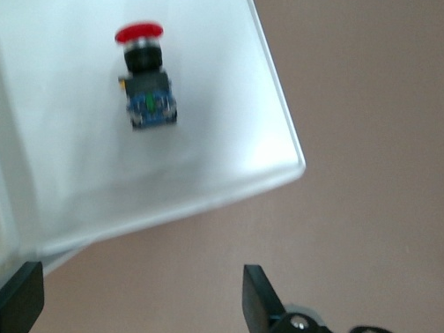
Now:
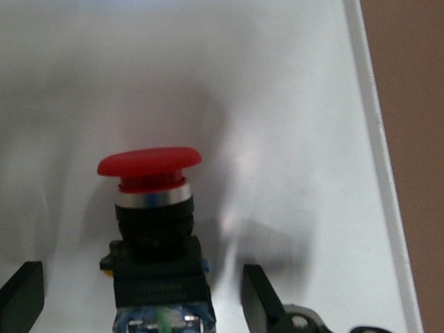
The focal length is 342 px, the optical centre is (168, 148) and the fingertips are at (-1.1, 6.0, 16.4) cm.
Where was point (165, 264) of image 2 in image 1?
[148, 73]
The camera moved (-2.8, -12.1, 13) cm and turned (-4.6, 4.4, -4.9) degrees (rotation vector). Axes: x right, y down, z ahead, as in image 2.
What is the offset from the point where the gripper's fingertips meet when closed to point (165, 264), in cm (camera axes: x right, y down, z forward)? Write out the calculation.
Same point in image 1: (148, 73)
Lens distortion: small
Without the rotation = (148, 73) rotated by (4.6, -4.4, 4.9) degrees = (129, 40)
Parallax in y = 40 - 264 = -224 px
Pixels from centre = 40 - 148 = -108 px
Depth = (focal length * move down - pixels from centre * move ahead) / parallax = (342 * (-12.1) - (-108) * 13) / (-224) = (-4138.2 - (-1404)) / (-224) = -2734.2 / (-224) = 12.2 cm
Right of the camera = (x - centre x) * depth / focal length = (165 - 168) * 12.2 / 342 = -0.1 cm
Down from the camera = (y - centre y) * depth / focal length = (264 - 148) * 12.2 / 342 = 4.1 cm
From the fingertips = (right, down, depth) - fingertips = (-0.1, 4.1, 12.2) - (-1.1, 6.0, 16.4) = (1.0, -1.9, -4.2) cm
Between the fingers? no
